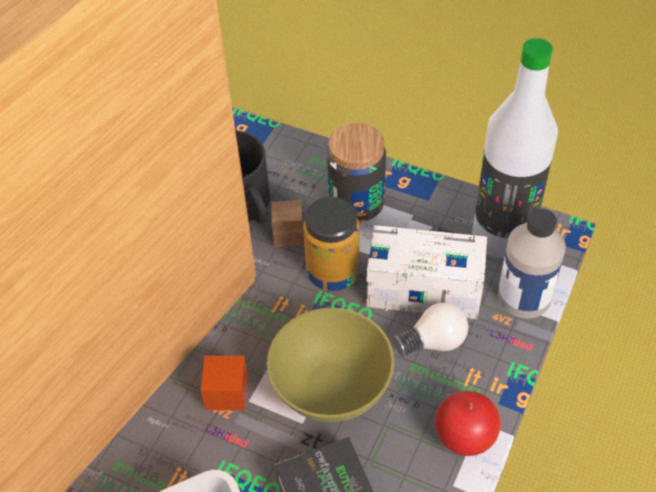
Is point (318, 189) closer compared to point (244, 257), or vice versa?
point (244, 257)

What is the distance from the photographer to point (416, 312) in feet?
3.766

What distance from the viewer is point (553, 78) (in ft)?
7.829

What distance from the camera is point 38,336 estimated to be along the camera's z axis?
0.857 metres

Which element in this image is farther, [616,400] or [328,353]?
[616,400]

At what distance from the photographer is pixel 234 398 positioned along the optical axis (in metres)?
1.053

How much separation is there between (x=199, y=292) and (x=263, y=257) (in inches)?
5.77

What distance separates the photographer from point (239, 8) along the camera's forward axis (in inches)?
101.57

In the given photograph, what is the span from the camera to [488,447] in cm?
100.6

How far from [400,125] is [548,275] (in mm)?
1268

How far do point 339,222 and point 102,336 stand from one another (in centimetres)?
29.6

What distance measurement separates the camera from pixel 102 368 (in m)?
0.975

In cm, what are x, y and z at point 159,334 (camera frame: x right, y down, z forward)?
(-18.0, 9.5, 104.2)

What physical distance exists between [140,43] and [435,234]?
45.5cm

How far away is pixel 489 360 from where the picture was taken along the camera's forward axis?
43.54 inches

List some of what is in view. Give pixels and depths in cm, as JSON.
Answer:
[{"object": "bottle", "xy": [517, 152], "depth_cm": 104.6}, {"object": "bulb", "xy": [435, 330], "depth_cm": 107.8}]

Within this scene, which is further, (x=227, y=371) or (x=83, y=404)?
(x=227, y=371)

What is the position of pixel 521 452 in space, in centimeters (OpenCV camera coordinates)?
(35.3, 37.7, 178.7)
